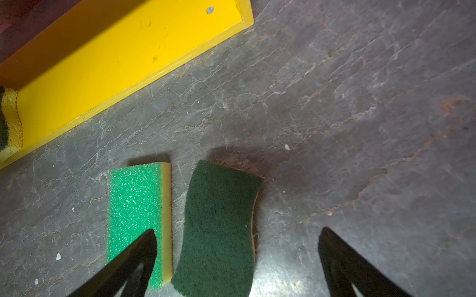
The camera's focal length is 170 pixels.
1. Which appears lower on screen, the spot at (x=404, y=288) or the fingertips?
The spot at (x=404, y=288).
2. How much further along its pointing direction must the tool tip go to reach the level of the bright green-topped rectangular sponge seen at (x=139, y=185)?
~8.3 centimetres.
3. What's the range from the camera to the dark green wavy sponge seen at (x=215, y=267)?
~14.0 centimetres.
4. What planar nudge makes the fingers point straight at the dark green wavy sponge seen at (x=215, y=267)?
Left: 1.4 centimetres, down: 6.3 centimetres.
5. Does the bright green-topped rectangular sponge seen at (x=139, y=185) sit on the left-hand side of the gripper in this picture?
Yes.
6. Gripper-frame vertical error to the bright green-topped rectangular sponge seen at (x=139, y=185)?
Down: 3.1 centimetres.
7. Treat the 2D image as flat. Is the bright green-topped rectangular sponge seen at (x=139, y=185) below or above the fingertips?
Above.
